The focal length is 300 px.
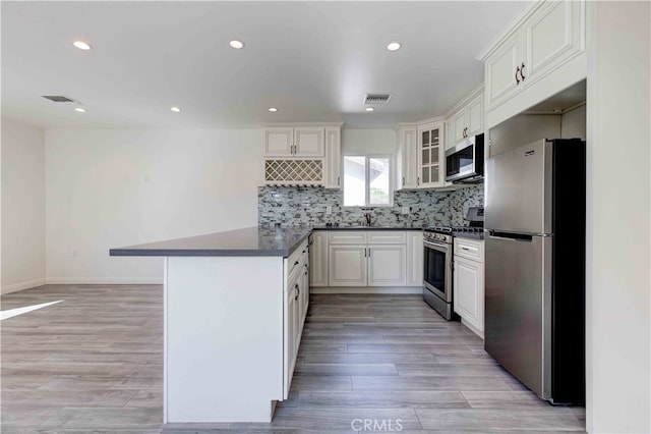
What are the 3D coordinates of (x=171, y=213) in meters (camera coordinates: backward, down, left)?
(-4.72, -0.06, 2.41)

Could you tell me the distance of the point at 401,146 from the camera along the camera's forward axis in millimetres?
4305

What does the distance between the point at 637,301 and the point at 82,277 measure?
6215mm

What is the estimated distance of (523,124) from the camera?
210 centimetres

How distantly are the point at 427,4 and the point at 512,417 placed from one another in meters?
2.42

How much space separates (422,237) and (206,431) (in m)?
3.17

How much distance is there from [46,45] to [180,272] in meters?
2.24

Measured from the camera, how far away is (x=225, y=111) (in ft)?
12.5

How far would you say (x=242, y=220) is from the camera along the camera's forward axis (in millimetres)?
4691

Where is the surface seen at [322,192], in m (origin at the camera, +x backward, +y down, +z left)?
(-4.66, -0.39, 0.04)

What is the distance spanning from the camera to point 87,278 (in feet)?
15.4

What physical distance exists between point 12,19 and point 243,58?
1483 mm

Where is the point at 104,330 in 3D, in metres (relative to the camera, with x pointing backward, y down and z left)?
(-2.80, 1.06, 2.06)

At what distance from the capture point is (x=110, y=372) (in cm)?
207

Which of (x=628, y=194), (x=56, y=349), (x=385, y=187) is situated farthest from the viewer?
(x=385, y=187)

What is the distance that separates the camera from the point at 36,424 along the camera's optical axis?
157 cm

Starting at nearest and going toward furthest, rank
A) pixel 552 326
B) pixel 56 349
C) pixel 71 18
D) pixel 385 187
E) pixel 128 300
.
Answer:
pixel 552 326 → pixel 71 18 → pixel 56 349 → pixel 128 300 → pixel 385 187

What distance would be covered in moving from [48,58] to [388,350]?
12.1ft

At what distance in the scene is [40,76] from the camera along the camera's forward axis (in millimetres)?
2854

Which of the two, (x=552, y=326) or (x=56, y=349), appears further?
(x=56, y=349)

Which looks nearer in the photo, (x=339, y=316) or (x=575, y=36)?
(x=575, y=36)

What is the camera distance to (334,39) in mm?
2203

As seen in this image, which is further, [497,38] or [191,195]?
[191,195]
